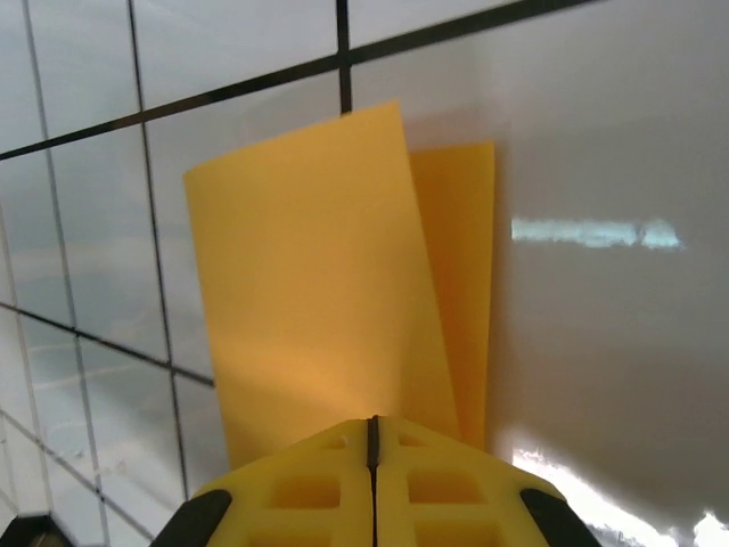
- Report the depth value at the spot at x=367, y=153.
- 94 millimeters
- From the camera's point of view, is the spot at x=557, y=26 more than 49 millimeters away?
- Yes
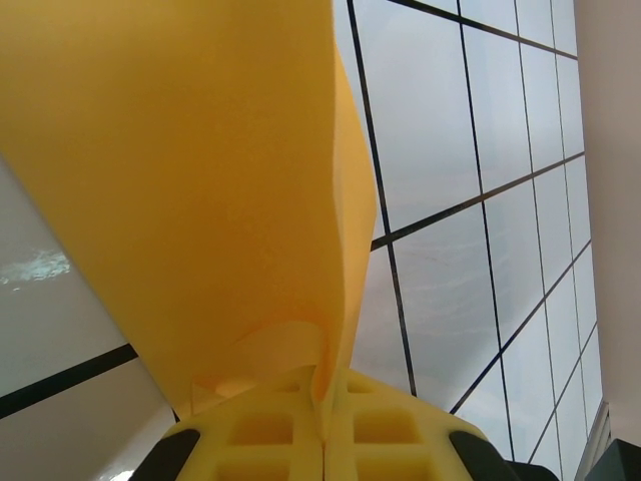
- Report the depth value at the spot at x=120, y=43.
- 88 millimeters
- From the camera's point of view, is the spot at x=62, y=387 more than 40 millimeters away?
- Yes
